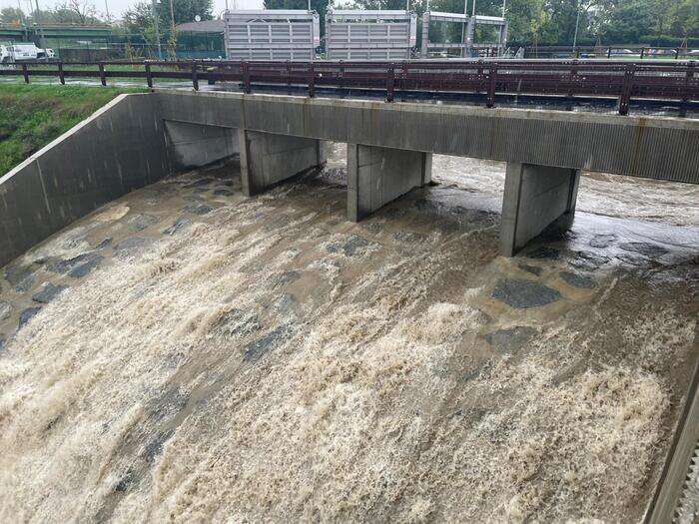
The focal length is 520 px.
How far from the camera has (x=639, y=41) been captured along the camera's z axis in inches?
1625

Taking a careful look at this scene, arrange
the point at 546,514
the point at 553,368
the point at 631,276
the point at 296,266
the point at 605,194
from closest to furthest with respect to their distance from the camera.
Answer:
the point at 546,514 < the point at 553,368 < the point at 631,276 < the point at 296,266 < the point at 605,194

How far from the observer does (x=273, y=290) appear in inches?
483

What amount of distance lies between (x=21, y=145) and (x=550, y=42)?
4131 centimetres

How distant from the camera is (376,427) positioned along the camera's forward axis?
8430mm

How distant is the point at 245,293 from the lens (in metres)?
12.3

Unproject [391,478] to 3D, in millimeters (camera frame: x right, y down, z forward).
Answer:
(629, 3212, 7723)

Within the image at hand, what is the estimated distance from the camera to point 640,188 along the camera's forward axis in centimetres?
1777

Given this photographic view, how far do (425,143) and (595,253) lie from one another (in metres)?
4.61

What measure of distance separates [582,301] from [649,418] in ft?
9.71

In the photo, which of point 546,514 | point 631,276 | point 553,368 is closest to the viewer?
point 546,514

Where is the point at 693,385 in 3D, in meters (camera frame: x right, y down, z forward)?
(4.83, 1.74, 7.32)

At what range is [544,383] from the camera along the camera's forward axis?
8336mm

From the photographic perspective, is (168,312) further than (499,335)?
Yes

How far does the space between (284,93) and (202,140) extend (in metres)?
5.51

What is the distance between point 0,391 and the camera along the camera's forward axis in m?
11.7

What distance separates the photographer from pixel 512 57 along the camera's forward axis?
3206 centimetres

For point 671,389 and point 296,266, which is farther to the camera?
point 296,266

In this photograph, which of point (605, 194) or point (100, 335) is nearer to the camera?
point (100, 335)

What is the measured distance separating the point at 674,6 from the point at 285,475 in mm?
47073

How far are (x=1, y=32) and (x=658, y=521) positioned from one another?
62.9 metres

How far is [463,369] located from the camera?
29.5 feet

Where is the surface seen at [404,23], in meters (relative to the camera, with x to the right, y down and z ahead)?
(2.57, -11.05, 24.12)
